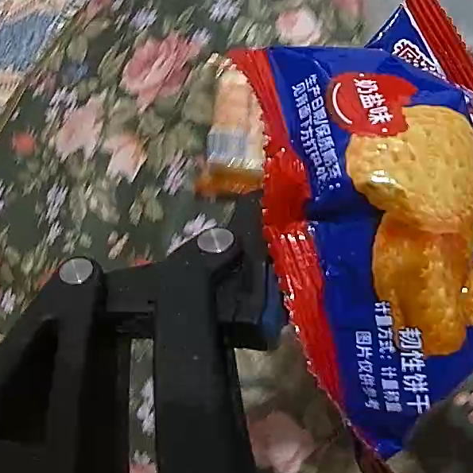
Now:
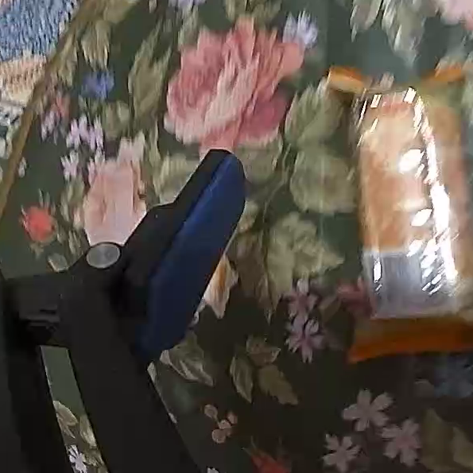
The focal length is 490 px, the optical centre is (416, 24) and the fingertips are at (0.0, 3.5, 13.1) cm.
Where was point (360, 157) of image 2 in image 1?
[217, 90]
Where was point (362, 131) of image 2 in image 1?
[220, 78]
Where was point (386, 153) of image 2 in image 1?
[231, 87]
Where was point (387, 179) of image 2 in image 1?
[228, 99]
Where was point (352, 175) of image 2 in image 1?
[213, 101]
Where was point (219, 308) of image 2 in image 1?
[132, 176]
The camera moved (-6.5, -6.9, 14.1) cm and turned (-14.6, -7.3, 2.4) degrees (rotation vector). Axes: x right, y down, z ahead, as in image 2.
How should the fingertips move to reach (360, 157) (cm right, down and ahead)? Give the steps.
Match in image 1: (217, 90)
Lens distortion: noticeable, but triangulation still works here
Without the rotation = (217, 90) rotated by (14.6, 7.3, -2.4) degrees = (288, -29)
Parallax in y = -29 - 157 = -186 px
Pixels from centre = -29 - 24 = -53 px
Depth = (focal length * move down - pixels from centre * move ahead) / parallax = (490 * (-6.9) - (-53) * 14.1) / (-186) = (-3381 - (-747.3)) / (-186) = -2633.7 / (-186) = 14.2 cm
Right of the camera ~ -1.7 cm
Down from the camera ~ 4.0 cm
From the fingertips = (right, down, depth) - fingertips = (-1.7, 4.0, 14.2) - (0.0, 3.5, 13.1) = (-1.7, 0.5, 1.1) cm
Is that point where the fingertips would close? maybe
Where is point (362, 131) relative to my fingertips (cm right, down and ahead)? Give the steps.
Match in image 1: (220, 78)
Lens distortion: noticeable, but triangulation still works here
Without the rotation = (220, 78) rotated by (14.6, 7.3, -2.4) degrees = (289, -41)
Parallax in y = -41 - 131 = -172 px
Pixels from centre = -41 - 24 = -65 px
Depth = (focal length * move down - pixels from centre * move ahead) / parallax = (490 * (-6.9) - (-65) * 14.1) / (-172) = (-3381 - (-916.5)) / (-172) = -2464.5 / (-172) = 14.3 cm
Right of the camera = (x - centre x) * depth / focal length = (362 - 416) * 14.3 / 490 = -1.6 cm
Down from the camera = (y - centre y) * depth / focal length = (131 - 24) * 14.3 / 490 = 3.1 cm
From the fingertips = (right, down, depth) - fingertips = (-1.6, 3.1, 14.3) - (0.0, 3.5, 13.1) = (-1.6, -0.4, 1.2) cm
Is that point where the fingertips would close? maybe
